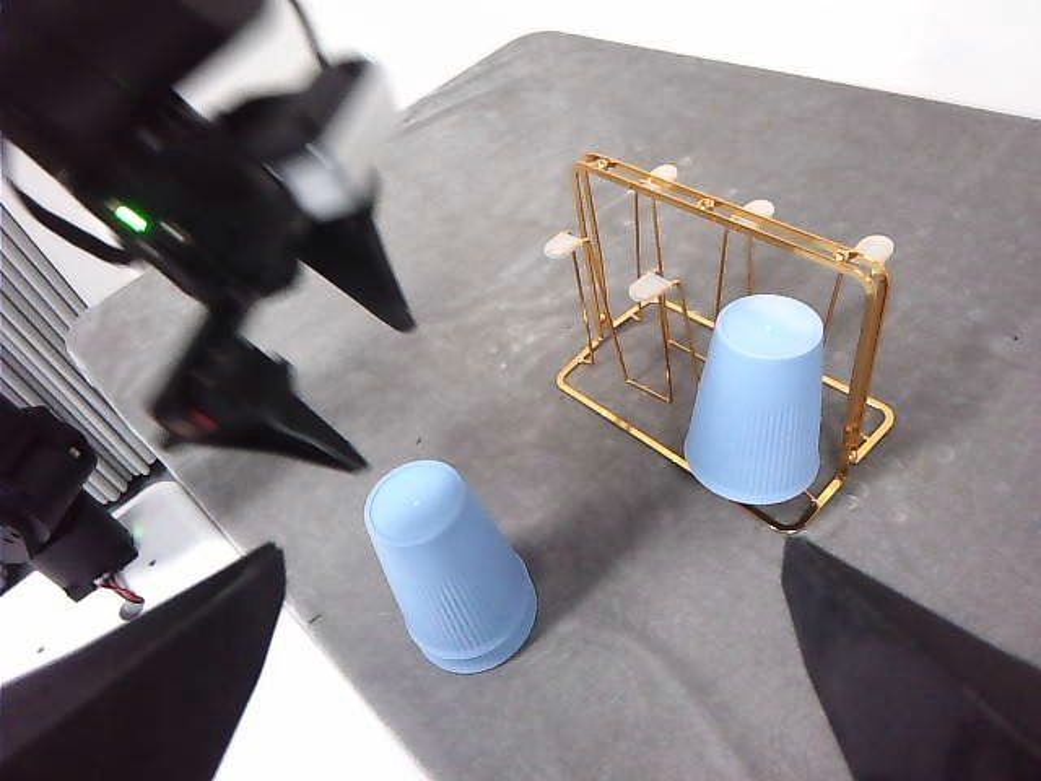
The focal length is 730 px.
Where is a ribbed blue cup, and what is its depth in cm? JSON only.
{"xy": [461, 584], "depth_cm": 40.7}
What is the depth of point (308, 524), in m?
0.567
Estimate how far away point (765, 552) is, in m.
0.470
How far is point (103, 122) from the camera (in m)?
0.239
